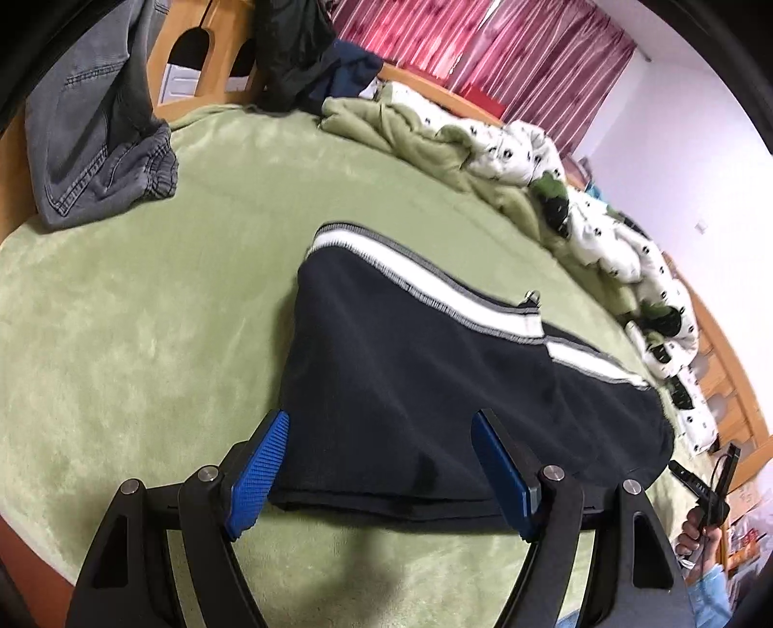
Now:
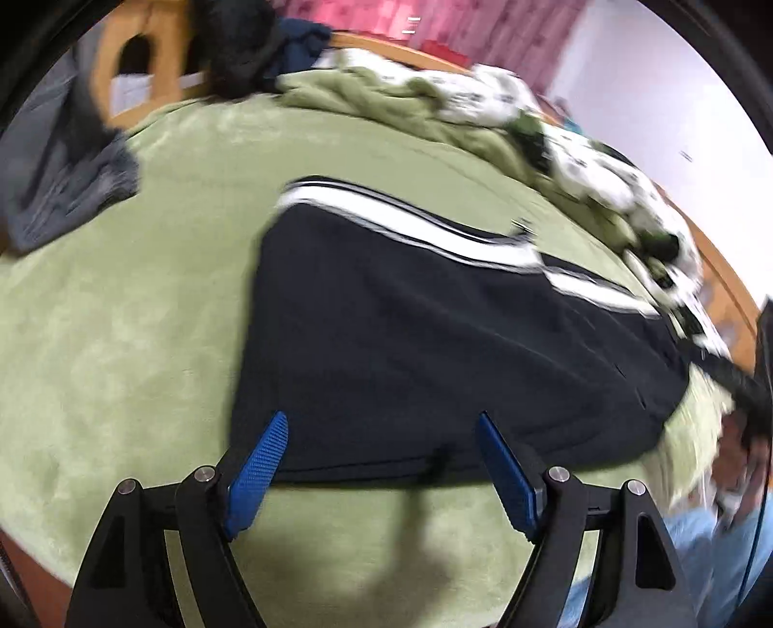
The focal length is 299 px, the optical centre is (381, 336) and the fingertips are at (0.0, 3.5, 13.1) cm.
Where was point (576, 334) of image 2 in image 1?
[567, 406]
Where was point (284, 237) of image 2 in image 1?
[316, 276]
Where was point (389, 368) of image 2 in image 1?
[396, 417]
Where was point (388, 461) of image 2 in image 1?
[384, 496]
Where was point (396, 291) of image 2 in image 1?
[411, 347]
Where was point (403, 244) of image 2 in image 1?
[422, 302]
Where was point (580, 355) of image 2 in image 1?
[567, 426]
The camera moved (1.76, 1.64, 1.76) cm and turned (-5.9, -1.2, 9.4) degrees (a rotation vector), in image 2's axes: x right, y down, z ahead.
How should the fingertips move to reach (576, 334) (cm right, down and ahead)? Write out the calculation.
In image 1: (567, 406)
Lens distortion: too large to triangulate
Depth by eye ≈ 25.5 cm
Right of the camera ≈ 19.7 cm
Down from the camera ≈ -0.2 cm
Offset = (right, down, depth) − fingertips = (19.7, -0.2, 25.5) − (0.0, 3.5, 13.1) = (19.7, -3.7, 12.4) cm
Would the fingertips close on that exact spot? no
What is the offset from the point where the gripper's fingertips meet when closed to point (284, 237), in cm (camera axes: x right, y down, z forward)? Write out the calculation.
In image 1: (316, 276)
Lens distortion: too large to triangulate
Depth by eye ≈ 20.1 cm
Right of the camera ≈ -7.1 cm
Down from the camera ≈ -7.2 cm
Offset = (right, down, depth) − fingertips = (-7.1, -7.2, 20.1) − (0.0, 3.5, 13.1) = (-7.1, -10.7, 7.0) cm
Would the fingertips close on that exact spot? no
